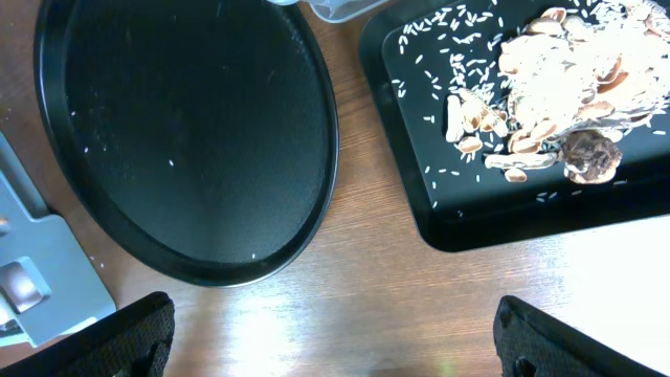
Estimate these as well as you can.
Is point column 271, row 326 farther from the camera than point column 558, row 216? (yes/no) Yes.
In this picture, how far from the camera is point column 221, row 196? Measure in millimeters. 372 mm.
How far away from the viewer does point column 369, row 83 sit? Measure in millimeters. 250 mm.
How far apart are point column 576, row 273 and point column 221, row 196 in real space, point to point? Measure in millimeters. 344 mm.
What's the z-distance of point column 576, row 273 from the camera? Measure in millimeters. 282 mm.
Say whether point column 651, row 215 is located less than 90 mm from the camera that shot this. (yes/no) No.
